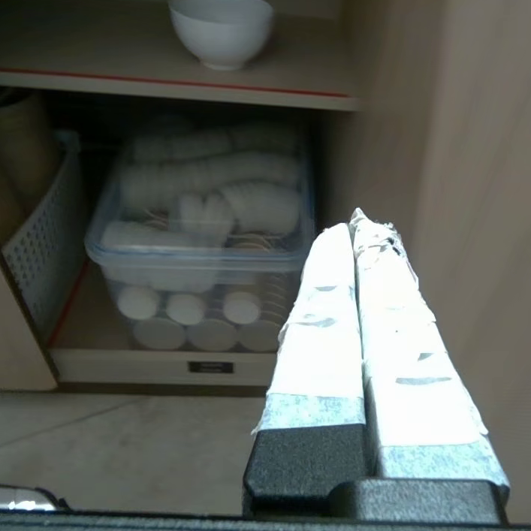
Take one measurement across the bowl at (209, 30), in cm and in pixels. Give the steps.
Actual size ≈ 10.5 cm
Edges: (175, 30), (270, 30)
Size in the image = 270 - 175 = 95 px
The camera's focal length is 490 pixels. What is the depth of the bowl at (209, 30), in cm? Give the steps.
Distance = focal length · actual size / size in the image = 490 · 10.5 / 95 = 54.2 cm
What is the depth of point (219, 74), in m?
0.558
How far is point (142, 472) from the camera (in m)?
0.714
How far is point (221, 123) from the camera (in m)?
0.889
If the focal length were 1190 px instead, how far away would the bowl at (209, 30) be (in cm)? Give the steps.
Distance = focal length · actual size / size in the image = 1190 · 10.5 / 95 = 131.5 cm
